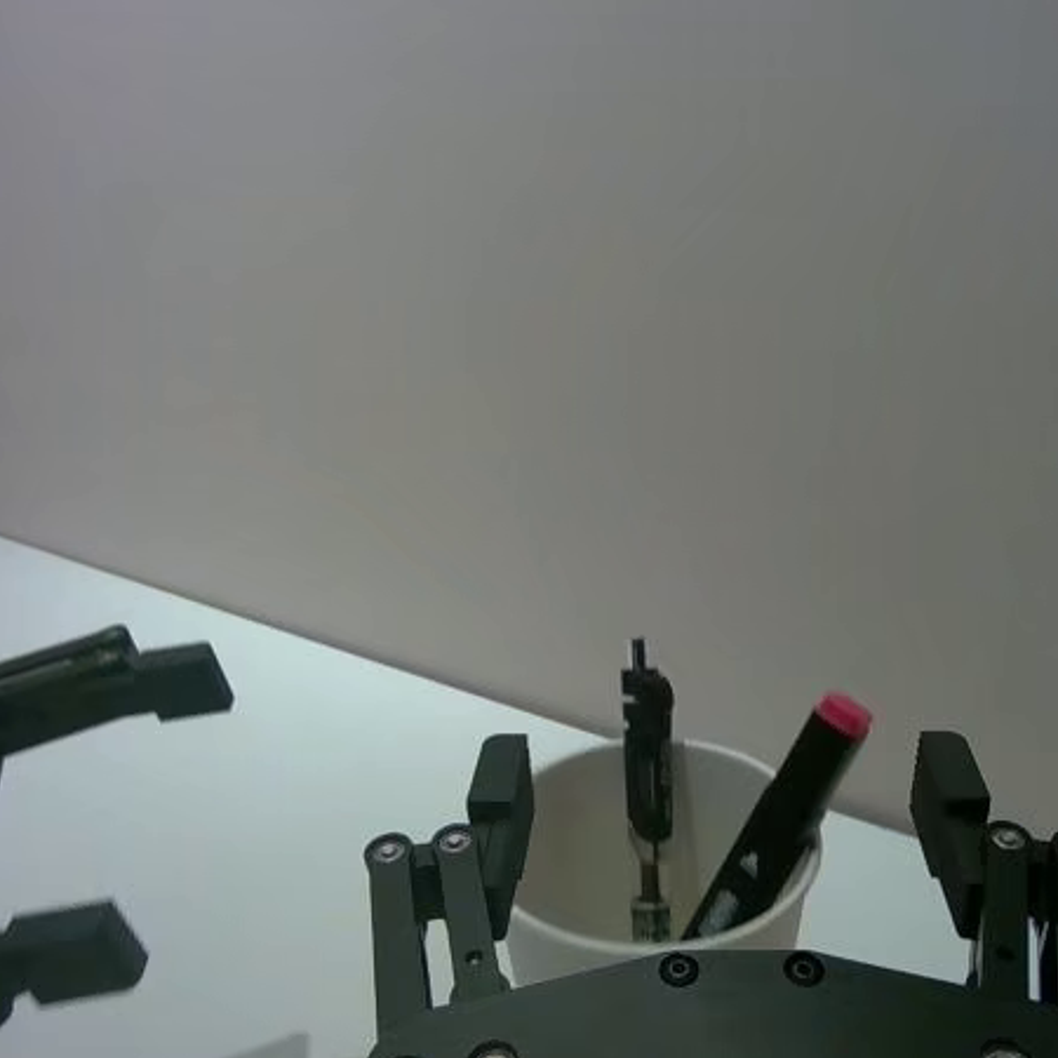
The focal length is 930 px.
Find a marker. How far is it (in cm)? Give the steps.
Pixel: (758, 868)
Endpoints: (753, 809), (809, 843)
Apparent size = √((809 - 753)² + (843 - 809)²) = 66 px
True size ≈ 1.6 cm
Distance from the camera = focal length × true size / apparent size = 930 × 1.6 / 66 = 22.5 cm
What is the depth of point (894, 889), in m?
0.38
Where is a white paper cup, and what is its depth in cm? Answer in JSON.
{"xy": [584, 847], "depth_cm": 27.5}
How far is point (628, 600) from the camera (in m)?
0.47
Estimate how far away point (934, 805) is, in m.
0.15
